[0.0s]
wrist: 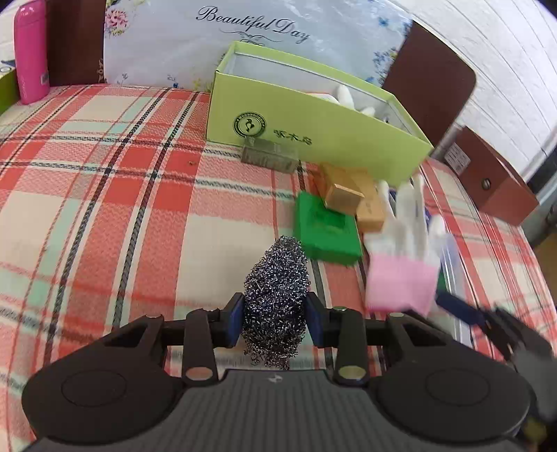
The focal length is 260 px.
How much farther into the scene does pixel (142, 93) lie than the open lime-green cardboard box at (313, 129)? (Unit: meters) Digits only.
0.046
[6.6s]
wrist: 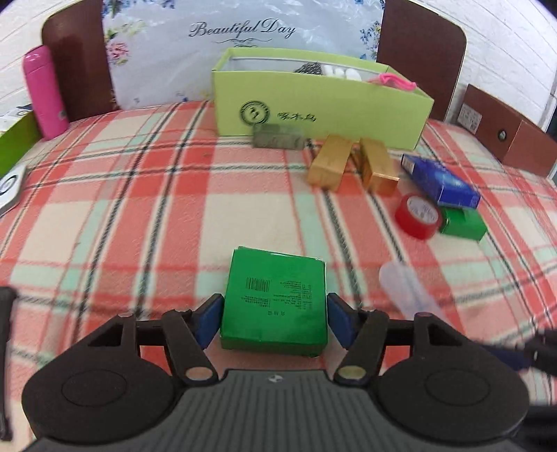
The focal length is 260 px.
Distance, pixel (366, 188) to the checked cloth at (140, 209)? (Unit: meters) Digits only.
0.222
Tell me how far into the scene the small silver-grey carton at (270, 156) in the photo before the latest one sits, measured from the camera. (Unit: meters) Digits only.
0.265
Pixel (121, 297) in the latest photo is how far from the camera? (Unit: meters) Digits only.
0.158
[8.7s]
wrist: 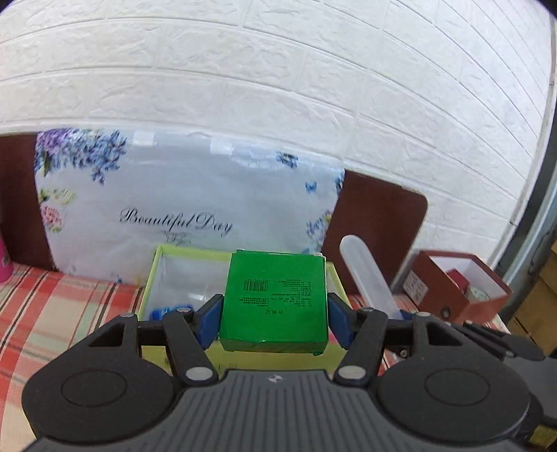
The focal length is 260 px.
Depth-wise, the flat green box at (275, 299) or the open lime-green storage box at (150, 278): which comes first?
flat green box
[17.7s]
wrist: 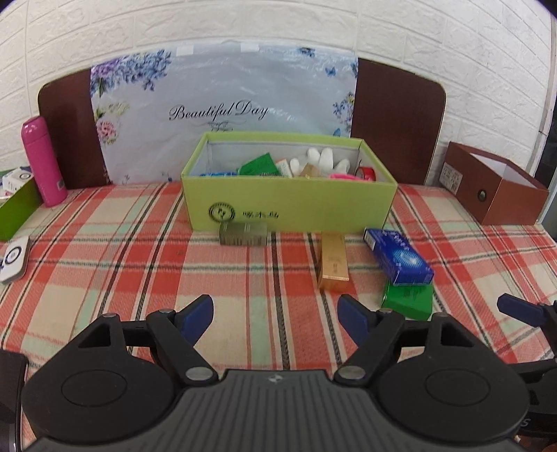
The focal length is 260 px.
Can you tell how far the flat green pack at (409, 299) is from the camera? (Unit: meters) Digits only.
0.253
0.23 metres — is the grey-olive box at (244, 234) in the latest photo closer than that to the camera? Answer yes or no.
No.
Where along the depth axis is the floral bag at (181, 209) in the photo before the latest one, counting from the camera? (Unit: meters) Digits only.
0.348
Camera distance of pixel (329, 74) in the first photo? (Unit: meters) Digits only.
0.341
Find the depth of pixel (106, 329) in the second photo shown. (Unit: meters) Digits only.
0.077
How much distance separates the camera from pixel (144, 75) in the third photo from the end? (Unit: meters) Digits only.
0.349
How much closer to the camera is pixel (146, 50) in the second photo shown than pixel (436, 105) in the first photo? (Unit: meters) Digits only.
0.083
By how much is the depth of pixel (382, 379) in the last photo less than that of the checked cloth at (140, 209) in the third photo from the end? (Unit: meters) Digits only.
0.160
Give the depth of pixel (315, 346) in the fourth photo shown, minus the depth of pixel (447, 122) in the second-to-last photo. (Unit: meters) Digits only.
-0.145
